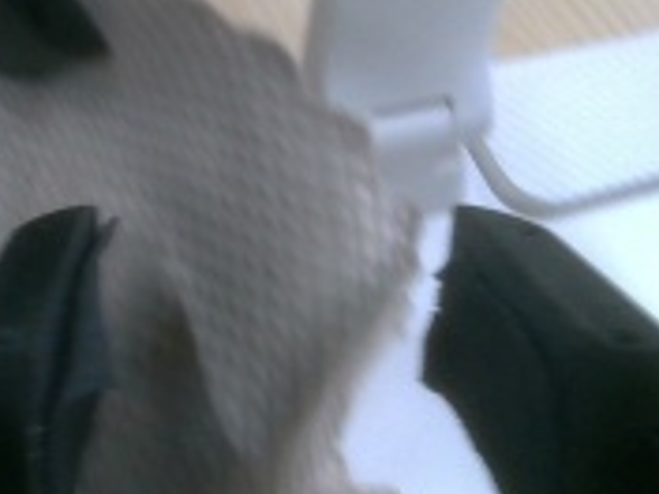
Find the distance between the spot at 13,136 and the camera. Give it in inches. 5.2
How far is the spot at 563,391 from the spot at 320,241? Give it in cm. 3.1
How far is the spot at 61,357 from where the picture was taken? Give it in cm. 7.2
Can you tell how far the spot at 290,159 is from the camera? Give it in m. 0.093
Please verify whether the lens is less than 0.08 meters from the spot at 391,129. no
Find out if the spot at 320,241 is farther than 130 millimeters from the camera no
